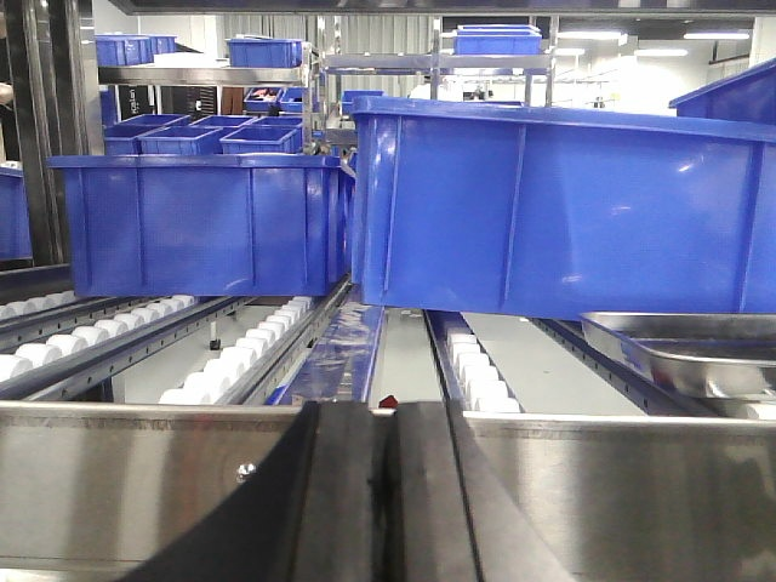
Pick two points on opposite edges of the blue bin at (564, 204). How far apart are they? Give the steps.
Physical span ≈ 17.2 cm
Edge pixels: (558, 318), (570, 110)
Span in the image = √((570 - 558)² + (318 - 110)²) = 208 px
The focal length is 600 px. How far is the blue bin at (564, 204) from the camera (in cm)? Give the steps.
Depth = focal length · physical span / span in the image = 600 · 17.2 / 208 = 49.6 cm
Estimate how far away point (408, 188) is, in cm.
49.0
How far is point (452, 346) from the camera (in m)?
0.462
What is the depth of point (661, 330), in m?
0.485
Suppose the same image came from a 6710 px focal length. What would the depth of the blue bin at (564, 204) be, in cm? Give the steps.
Depth = focal length · physical span / span in the image = 6710 · 17.2 / 208 = 554.9 cm
